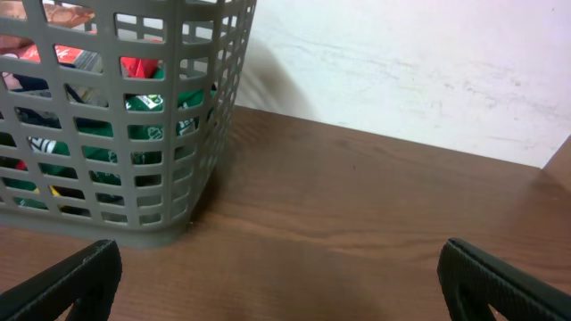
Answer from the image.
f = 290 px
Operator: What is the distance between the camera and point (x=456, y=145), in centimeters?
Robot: 62.8 cm.
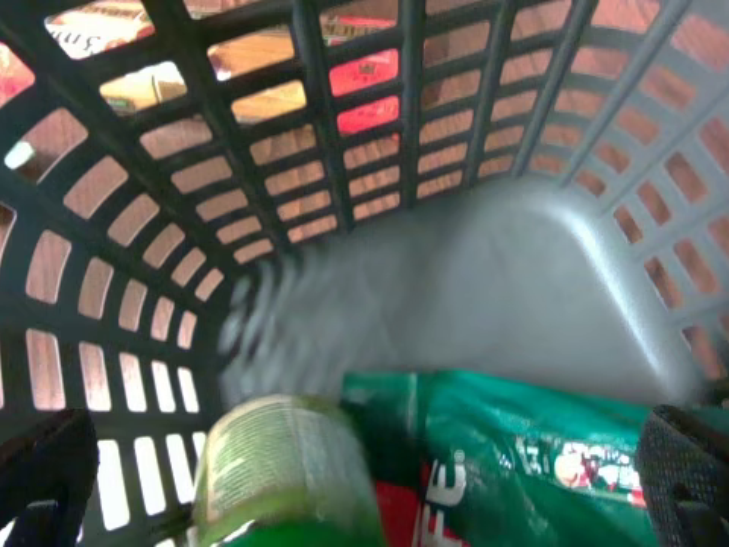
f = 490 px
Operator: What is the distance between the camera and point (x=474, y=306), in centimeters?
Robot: 26.4 cm.
